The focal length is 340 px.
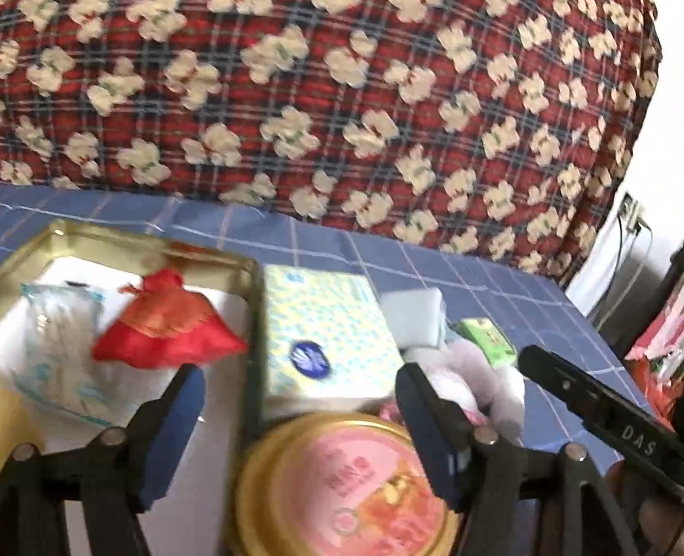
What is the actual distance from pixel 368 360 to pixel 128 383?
0.482 ft

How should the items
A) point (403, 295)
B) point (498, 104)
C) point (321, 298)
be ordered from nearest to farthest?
1. point (321, 298)
2. point (403, 295)
3. point (498, 104)

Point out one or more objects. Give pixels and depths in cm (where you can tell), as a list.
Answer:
- clear packet (61, 341)
- red satin pouch (165, 330): 15.7 cm
- round gold lid (347, 506): 12.1 cm

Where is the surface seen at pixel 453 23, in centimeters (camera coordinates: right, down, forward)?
(16.9, -34.8, 34.9)

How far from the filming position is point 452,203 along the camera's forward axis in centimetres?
54.0

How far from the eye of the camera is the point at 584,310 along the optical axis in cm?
81.4

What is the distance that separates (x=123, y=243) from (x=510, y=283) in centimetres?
59.7

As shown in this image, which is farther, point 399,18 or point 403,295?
point 399,18

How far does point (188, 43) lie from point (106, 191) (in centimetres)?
23.6

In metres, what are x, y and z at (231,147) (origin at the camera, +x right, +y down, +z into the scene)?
(-0.139, -0.170, 0.393)

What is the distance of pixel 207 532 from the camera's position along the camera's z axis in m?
0.120

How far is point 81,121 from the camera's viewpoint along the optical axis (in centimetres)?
30.4

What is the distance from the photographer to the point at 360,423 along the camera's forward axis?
0.162 m

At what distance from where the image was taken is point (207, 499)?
136mm

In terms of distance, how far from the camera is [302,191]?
46.8 cm

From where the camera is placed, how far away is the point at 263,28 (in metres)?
0.306

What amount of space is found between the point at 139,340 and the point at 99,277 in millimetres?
138

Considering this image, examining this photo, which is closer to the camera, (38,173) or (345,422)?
(345,422)
